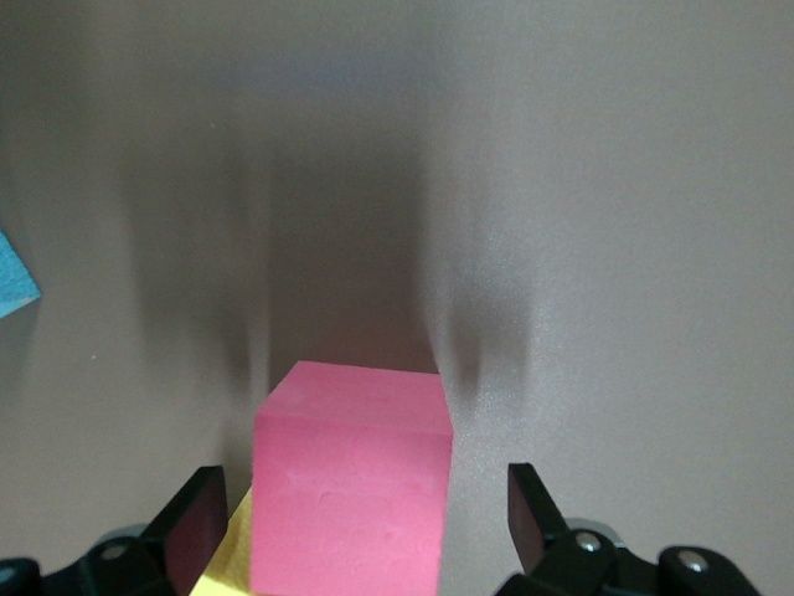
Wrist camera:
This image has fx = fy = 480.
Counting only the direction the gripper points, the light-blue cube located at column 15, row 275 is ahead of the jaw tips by 36mm.
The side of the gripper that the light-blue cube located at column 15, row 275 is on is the left.
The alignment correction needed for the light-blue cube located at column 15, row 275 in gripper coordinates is 143mm to the left and 66mm up.
